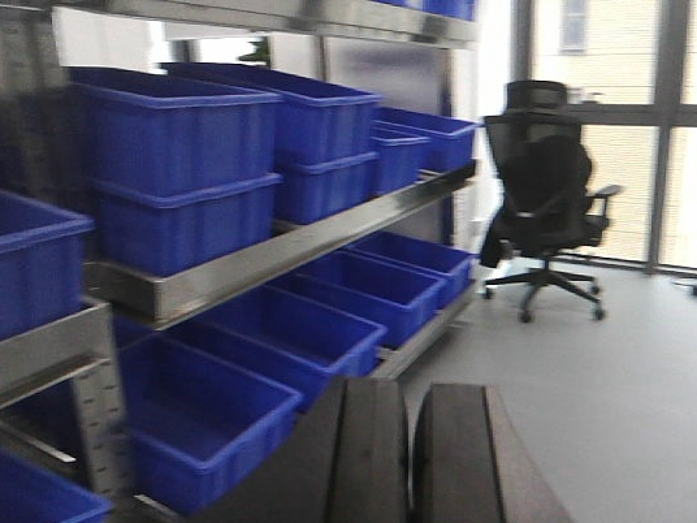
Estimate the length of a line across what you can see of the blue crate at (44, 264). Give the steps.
Actual size ~ 16.5 cm
Edges: (44, 203), (44, 323)
Size in the image = 323 - 203 = 120 px
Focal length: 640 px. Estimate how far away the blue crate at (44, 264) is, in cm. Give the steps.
Distance from the camera = focal length * actual size / size in the image = 640 * 16.5 / 120 = 88.0 cm
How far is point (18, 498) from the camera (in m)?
0.958
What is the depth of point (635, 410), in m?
2.244
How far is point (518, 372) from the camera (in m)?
2.543
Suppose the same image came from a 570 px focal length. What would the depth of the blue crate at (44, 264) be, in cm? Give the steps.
Distance from the camera = focal length * actual size / size in the image = 570 * 16.5 / 120 = 78.4 cm
